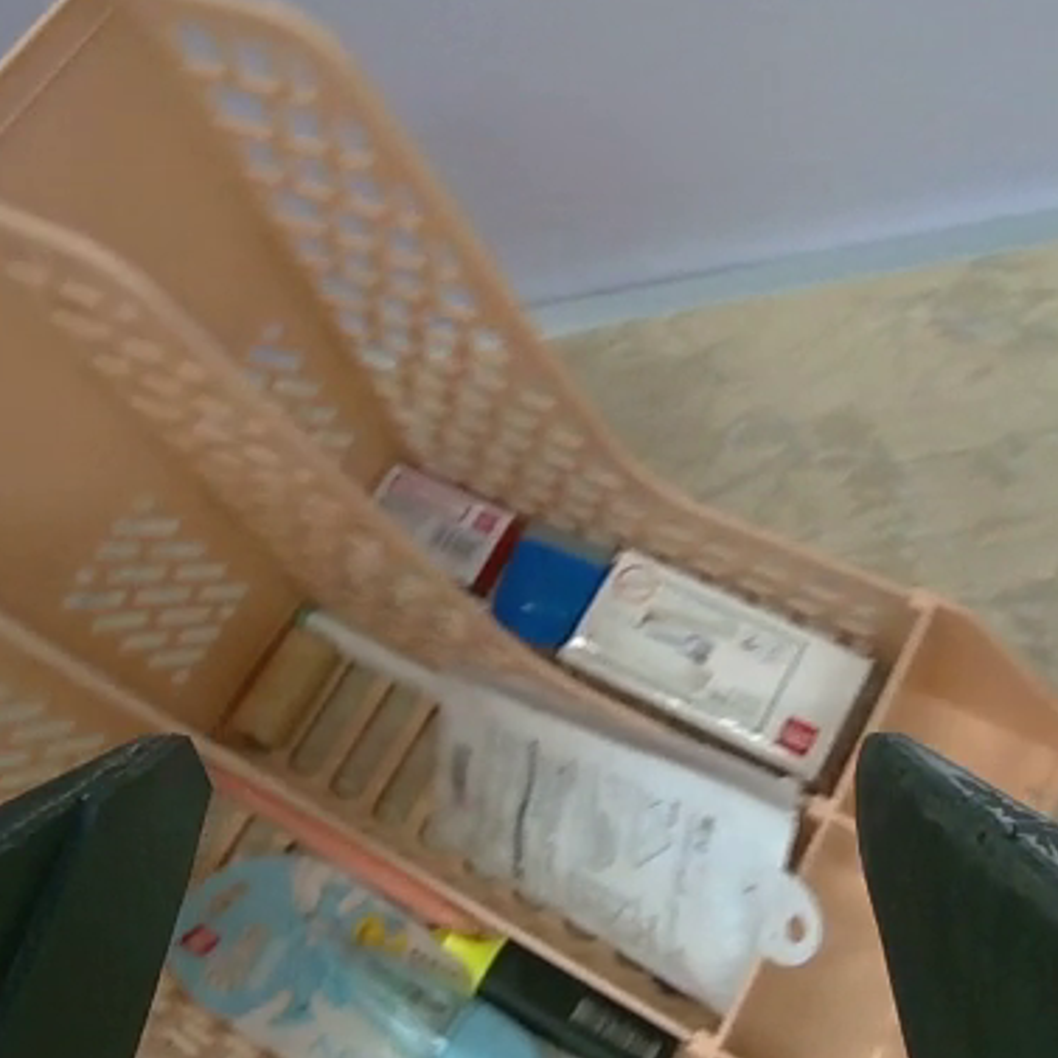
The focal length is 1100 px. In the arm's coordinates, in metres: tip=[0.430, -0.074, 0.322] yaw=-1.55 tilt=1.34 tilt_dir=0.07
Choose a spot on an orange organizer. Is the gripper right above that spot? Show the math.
Orange organizer: pixel (4, 397)
Spot straight below the gripper: (686, 998)
Gap right in the picture ≈ -0.180 m
Gap up in the picture ≈ 0.153 m
Picture right, in the arm's axes = (cos(yaw), sin(yaw)) = (cos(-1.55), sin(-1.55)) = (0.021, -1.000)
Picture up, in the arm's axes = (-sin(yaw), cos(yaw)) = (1.000, 0.021)
Move = gap right × picture right + gap up × picture up = -0.180 × (0.021, -1.000) + 0.153 × (1.000, 0.021) = (0.149, 0.183) m
Target = tip + move = (0.430, -0.074) + (0.149, 0.183) = (0.579, 0.109) m
Distance to move = √(0.149² + 0.183²) = 0.236 m
Lined up (within 0.02 m)? 0.236 ≥ 0.02, so no
